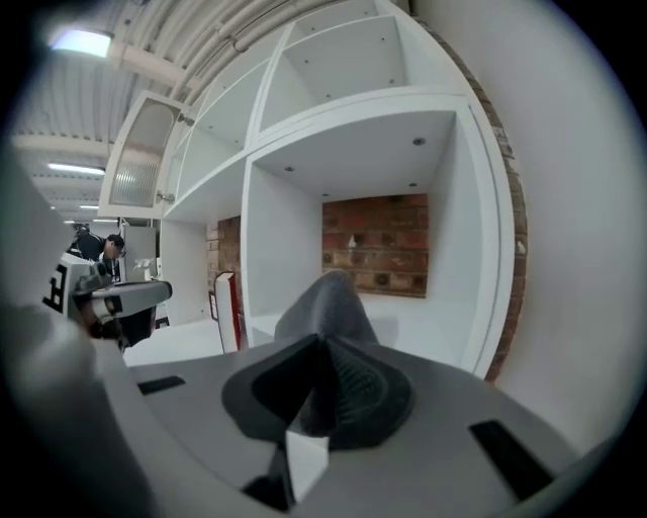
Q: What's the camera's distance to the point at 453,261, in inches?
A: Roughly 6.1 in.
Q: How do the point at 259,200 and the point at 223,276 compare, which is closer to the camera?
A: The point at 259,200 is the nearer one.
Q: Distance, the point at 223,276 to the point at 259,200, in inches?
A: About 15.0 in apart.
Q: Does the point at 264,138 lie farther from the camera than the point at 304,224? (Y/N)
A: N
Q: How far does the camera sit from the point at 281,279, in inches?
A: It's 10.3 in away.
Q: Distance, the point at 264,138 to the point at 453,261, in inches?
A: That's roughly 11.9 in.
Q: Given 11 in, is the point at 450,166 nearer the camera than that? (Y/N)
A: Y
